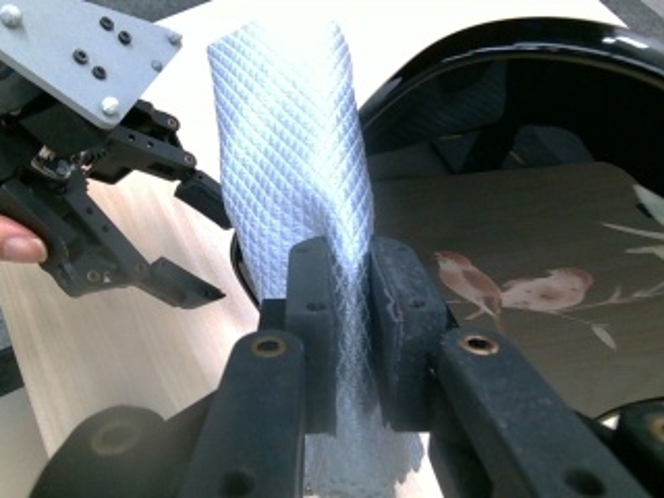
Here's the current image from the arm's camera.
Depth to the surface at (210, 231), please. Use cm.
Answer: 33.6 centimeters
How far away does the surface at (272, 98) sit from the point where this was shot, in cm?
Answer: 9.8 centimeters
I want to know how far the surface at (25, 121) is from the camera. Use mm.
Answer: 158 millimeters
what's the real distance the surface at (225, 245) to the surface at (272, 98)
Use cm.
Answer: 24.6 centimeters
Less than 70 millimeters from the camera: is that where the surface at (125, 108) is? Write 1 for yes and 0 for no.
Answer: 0
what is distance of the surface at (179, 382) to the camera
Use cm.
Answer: 29.6 centimeters
